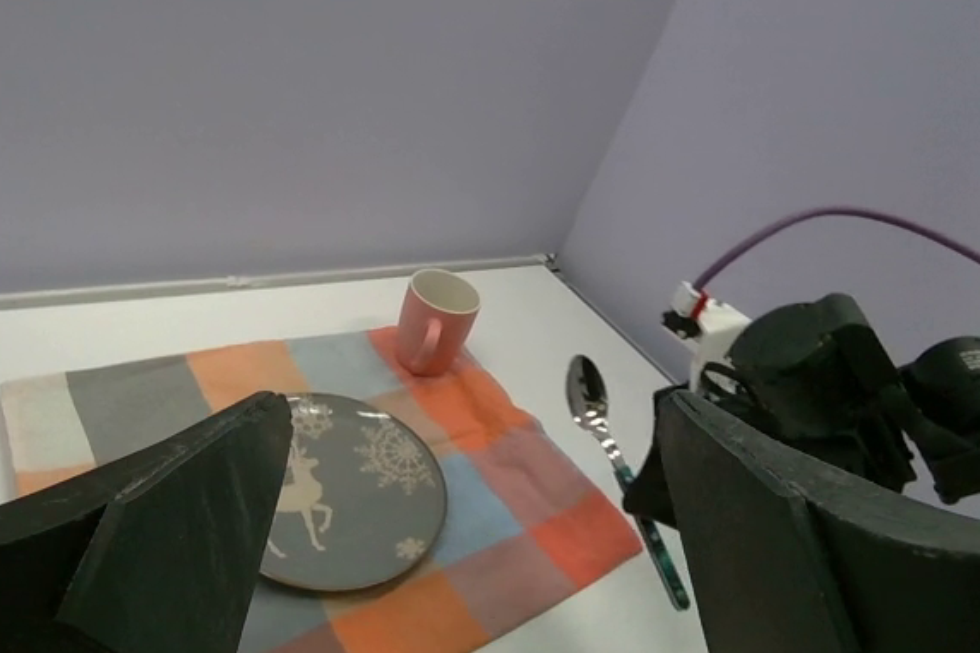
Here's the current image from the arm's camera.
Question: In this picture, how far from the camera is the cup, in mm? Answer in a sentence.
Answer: The cup is at a depth of 695 millimeters.

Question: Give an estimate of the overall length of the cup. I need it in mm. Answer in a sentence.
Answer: The true length of the cup, not its pixel size, is 120 millimeters.

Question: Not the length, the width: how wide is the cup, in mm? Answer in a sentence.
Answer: Side to side, the width of the cup is about 74 millimeters.

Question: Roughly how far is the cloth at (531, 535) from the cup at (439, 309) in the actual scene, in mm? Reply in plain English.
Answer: Straight-line distance, the cloth at (531, 535) to the cup at (439, 309): 242 millimeters.

